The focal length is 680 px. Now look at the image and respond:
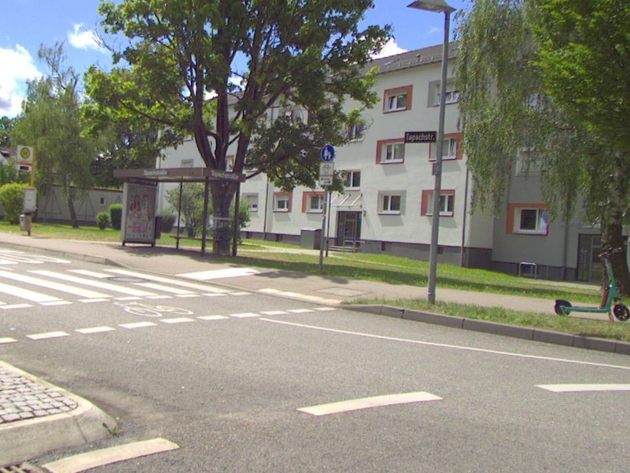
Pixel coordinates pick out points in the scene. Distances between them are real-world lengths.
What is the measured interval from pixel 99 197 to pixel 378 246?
26.1 meters

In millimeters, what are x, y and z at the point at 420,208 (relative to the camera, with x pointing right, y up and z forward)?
(5301, 1427, 37551)

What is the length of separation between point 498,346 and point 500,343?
32cm

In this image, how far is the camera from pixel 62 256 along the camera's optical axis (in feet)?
57.0

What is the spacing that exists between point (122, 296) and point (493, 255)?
92.1 feet

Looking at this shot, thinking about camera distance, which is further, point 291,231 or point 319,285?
point 291,231

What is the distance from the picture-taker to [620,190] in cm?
2288

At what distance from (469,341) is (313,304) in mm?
3318

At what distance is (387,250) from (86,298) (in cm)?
2994

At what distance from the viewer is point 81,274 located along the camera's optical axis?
44.3 feet

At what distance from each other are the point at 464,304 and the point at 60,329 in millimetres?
6804

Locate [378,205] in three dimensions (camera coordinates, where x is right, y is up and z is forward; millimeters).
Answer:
(3415, 1666, 39829)

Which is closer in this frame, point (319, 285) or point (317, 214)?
point (319, 285)

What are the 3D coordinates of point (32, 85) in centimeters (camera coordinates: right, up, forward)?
(-1797, 930, 4086)

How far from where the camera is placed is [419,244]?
37.6m

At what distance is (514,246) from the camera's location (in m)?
35.8

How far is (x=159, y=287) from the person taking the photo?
12.5m

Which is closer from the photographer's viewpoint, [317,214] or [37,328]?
[37,328]

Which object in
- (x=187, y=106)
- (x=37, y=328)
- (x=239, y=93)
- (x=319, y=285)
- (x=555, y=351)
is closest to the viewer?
(x=37, y=328)

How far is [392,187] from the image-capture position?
39.1 m

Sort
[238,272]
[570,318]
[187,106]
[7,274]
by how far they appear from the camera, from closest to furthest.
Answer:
[570,318]
[7,274]
[238,272]
[187,106]

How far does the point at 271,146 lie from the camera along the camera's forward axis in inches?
1014

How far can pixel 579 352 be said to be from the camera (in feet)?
30.7
